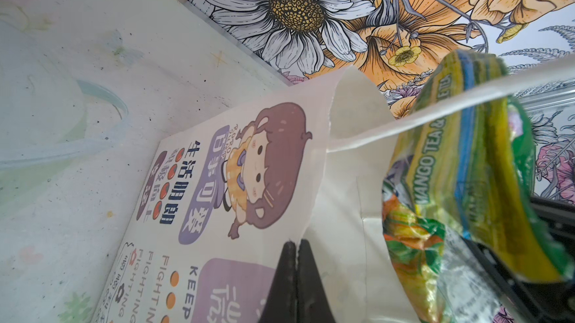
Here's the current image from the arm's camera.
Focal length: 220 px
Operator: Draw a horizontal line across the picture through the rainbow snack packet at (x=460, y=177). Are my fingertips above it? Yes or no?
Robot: No.
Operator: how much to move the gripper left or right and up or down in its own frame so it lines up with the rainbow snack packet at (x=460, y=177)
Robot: Right by 6.4 centimeters / up by 3.3 centimeters.
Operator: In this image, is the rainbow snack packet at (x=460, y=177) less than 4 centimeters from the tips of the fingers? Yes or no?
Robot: No.
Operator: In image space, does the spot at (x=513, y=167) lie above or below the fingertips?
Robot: Above.
